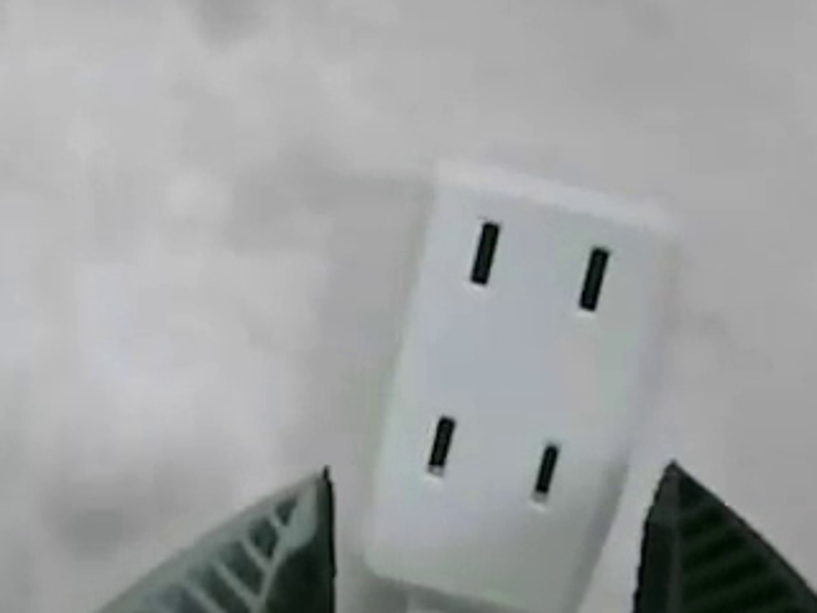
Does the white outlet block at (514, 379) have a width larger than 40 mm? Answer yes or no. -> No.
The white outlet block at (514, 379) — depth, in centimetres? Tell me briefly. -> The distance from the camera to the white outlet block at (514, 379) is 12.5 cm.
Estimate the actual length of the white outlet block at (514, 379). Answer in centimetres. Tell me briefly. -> The object referred to as the white outlet block at (514, 379) is roughly 4.7 cm long.
